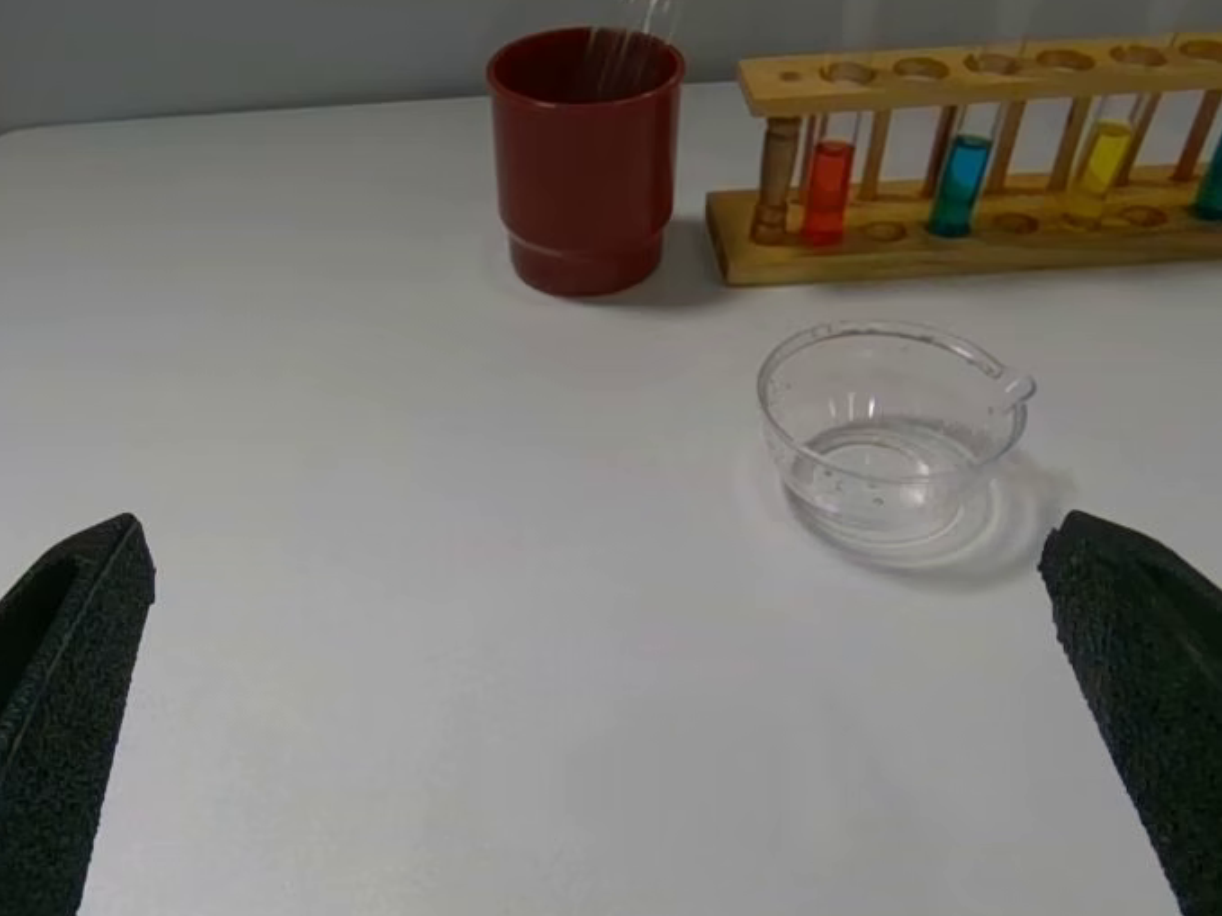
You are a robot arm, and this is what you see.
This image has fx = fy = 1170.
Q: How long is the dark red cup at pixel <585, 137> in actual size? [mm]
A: 113 mm
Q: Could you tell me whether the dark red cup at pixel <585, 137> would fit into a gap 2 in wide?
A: no
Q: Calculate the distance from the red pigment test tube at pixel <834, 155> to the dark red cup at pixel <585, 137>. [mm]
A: 114 mm
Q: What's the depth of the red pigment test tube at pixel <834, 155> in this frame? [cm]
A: 49.2 cm
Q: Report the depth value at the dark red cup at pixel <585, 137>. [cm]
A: 45.6 cm
